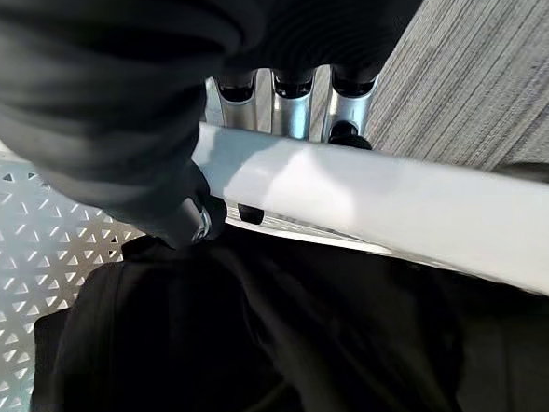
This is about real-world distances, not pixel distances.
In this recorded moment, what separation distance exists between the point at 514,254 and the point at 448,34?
690 millimetres

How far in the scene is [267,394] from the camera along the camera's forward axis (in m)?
0.154

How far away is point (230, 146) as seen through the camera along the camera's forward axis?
0.339 feet

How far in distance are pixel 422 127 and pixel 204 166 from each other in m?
0.645

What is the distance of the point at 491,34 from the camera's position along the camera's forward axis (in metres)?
0.570

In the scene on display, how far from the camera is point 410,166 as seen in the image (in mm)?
92

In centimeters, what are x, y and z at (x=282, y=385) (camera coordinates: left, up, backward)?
(-0.4, -9.7, -15.4)

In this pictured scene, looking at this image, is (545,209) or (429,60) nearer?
(545,209)

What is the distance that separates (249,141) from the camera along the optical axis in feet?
0.337

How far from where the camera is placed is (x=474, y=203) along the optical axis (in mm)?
81

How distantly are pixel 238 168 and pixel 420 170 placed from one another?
0.058 m

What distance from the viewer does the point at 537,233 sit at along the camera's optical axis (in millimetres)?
78

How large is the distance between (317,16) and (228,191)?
0.060m

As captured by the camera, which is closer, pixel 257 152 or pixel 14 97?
pixel 14 97

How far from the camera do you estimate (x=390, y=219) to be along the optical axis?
0.097m

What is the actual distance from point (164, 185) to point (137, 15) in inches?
1.37

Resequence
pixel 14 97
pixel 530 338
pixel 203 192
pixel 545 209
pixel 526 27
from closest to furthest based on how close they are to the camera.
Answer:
pixel 14 97 < pixel 545 209 < pixel 203 192 < pixel 530 338 < pixel 526 27

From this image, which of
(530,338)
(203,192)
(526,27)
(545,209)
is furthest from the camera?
(526,27)

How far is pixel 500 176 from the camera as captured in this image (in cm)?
8.6

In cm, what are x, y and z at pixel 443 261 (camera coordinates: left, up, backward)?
(-5.4, -1.8, -9.8)

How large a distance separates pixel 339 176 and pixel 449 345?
136mm

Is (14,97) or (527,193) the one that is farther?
(527,193)

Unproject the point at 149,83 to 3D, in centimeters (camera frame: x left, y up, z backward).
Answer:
(2.0, 1.9, -4.6)
